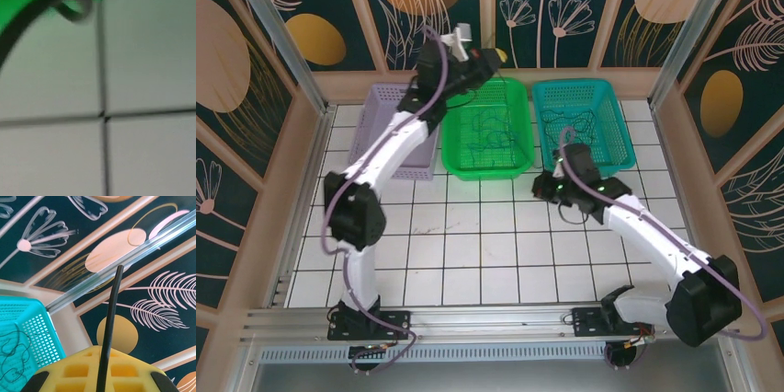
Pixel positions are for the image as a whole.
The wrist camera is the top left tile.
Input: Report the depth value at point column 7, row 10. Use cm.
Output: Roughly 18.1 cm.
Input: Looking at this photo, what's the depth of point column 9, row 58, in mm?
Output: Looks like 292 mm.
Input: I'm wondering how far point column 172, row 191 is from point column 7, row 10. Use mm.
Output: Roughly 138 mm in a straight line.
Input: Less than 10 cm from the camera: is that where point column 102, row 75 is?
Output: No
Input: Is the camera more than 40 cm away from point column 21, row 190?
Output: No
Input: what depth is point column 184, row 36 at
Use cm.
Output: Point column 184, row 36 sits about 24.6 cm away.
